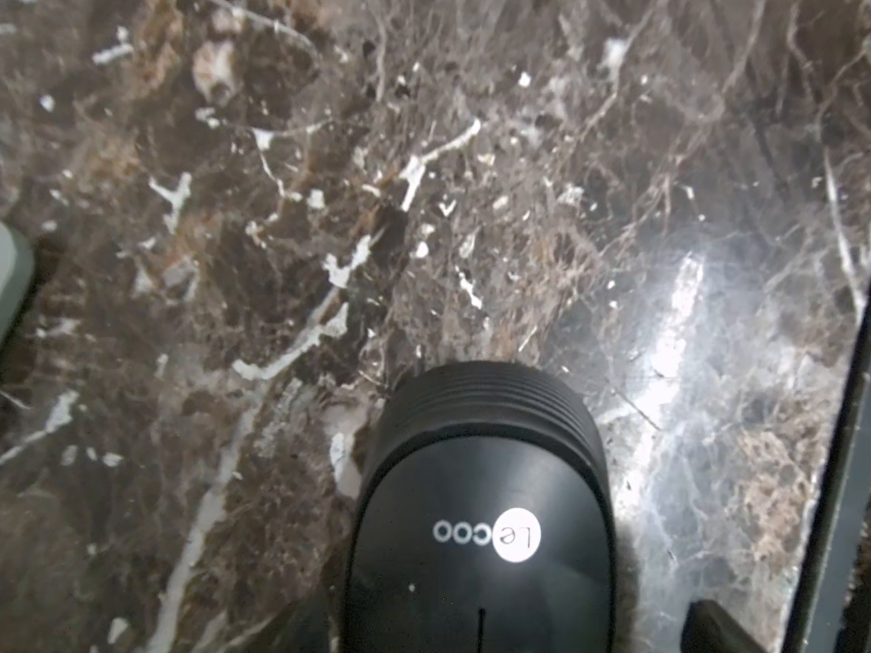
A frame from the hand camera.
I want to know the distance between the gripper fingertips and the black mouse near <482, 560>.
0.016 m in a straight line.
